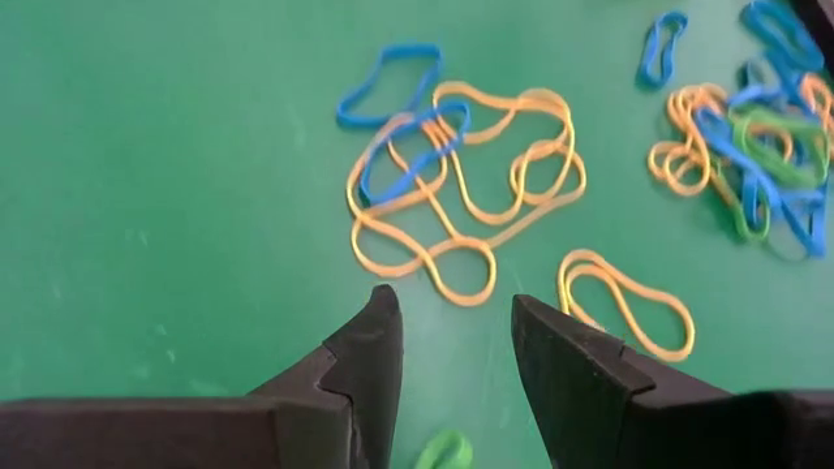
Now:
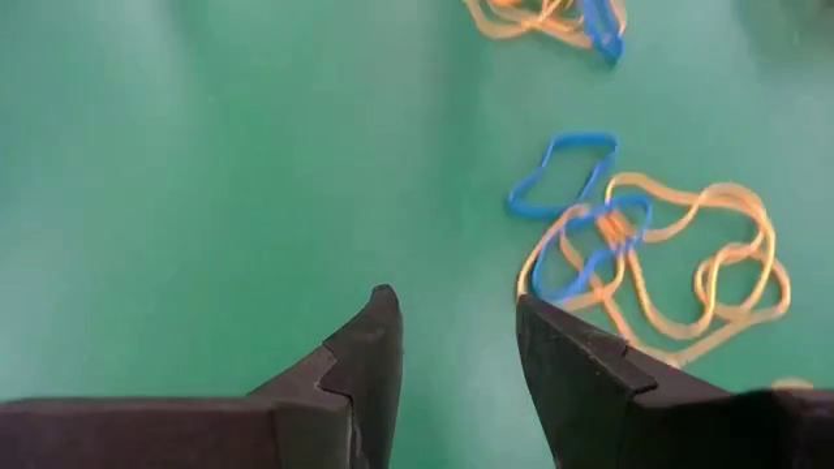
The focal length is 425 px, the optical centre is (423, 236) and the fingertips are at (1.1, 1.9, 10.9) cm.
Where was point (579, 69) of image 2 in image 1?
out of view
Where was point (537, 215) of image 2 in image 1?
[366, 122]
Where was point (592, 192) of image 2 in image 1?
[420, 100]
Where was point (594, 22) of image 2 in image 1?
out of view
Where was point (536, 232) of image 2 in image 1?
[365, 138]
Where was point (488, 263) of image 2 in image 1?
[319, 170]
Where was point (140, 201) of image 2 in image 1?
out of view
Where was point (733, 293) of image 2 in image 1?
[539, 183]
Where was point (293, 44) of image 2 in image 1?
out of view
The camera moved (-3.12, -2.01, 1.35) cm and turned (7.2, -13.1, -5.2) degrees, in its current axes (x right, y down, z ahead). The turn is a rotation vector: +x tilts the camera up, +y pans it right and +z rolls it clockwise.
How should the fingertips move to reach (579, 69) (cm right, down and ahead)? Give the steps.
Same point in image 1: out of view, so can't triangulate
Estimated depth ≈ 26.5 cm
Right of the camera = (x - centre x) · depth / focal length = (579 - 423) · 26.5 / 425 = 9.7 cm
Down from the camera = (y - centre y) · depth / focal length = (69 - 236) · 26.5 / 425 = -10.4 cm
Offset = (right, down, depth) - fingertips = (9.7, -10.4, 26.5) - (1.1, 1.9, 10.9) = (8.6, -12.3, 15.6) cm
If I closed now, would that point be between the fingertips? no
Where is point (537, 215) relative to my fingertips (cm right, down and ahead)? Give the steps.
Same point in image 1: (366, 122)
Lens distortion: small
Corrected for the turn = (366, 122) rotated by (-7.2, 13.1, 5.2) degrees = (472, 178)
Parallax in x = 472 - 537 = -65 px
Pixels from centre = 472 - 423 = 49 px
Depth = (focal length · move right - pixels from centre · move ahead) / parallax = (425 · (-3.12) - 49 · 1.35) / (-65) = (-1326 - 66.15) / (-65) = -1392.15 / (-65) = 21.4 cm
Right of the camera = (x - centre x) · depth / focal length = (537 - 423) · 21.4 / 425 = 5.7 cm
Down from the camera = (y - centre y) · depth / focal length = (215 - 236) · 21.4 / 425 = -1.1 cm
Offset = (right, down, depth) - fingertips = (5.7, -1.1, 21.4) - (1.1, 1.9, 10.9) = (4.6, -3.0, 10.5) cm
If I closed now, would that point be between the fingertips? no
